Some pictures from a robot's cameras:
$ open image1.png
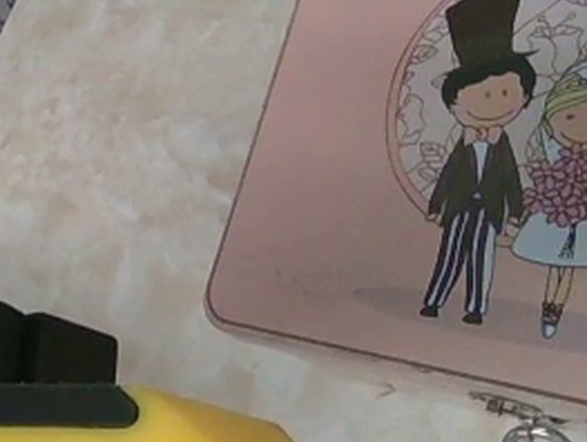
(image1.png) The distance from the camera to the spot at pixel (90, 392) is 0.122 metres.
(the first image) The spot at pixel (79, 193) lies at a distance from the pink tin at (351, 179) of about 0.269 metres.
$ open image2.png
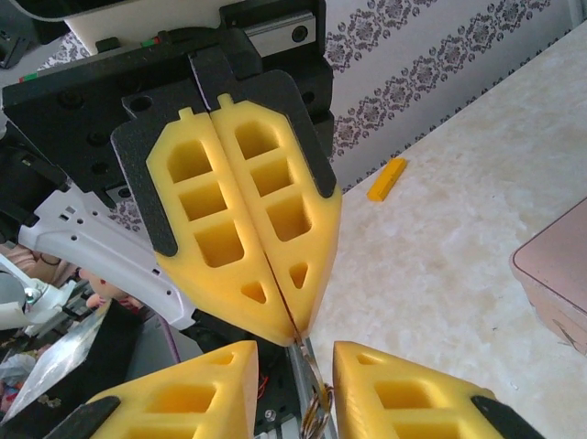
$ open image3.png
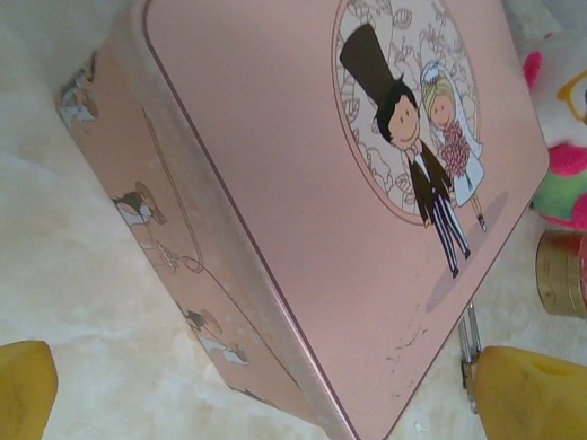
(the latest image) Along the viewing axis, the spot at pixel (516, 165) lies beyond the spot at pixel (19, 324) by 0.106 metres.
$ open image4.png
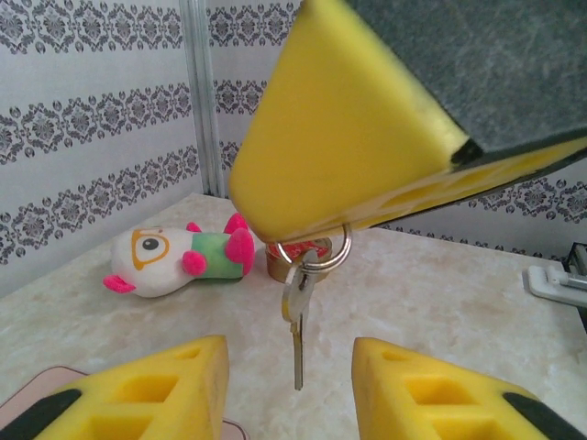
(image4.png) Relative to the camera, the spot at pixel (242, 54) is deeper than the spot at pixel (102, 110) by 0.120 metres.
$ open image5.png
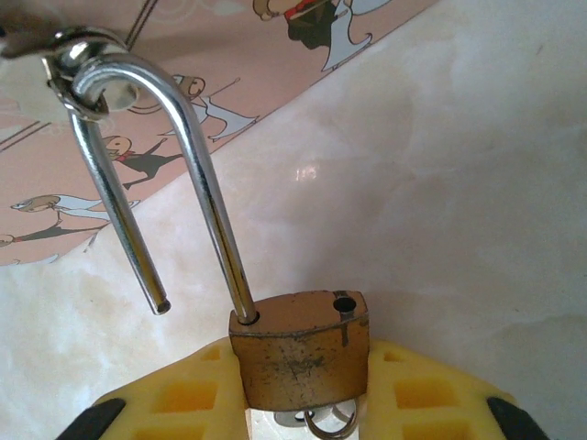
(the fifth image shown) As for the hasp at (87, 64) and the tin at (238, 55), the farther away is the tin.
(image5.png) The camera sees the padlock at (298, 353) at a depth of 0.076 metres.
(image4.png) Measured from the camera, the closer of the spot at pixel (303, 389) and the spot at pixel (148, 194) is the spot at pixel (303, 389).
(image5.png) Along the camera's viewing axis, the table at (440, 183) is 0.087 metres out.
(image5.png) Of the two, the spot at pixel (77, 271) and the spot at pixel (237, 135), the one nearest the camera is the spot at pixel (237, 135).
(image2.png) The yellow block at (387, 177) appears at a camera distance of 0.618 metres.
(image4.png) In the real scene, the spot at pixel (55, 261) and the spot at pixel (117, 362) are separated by 0.274 metres, point to point.
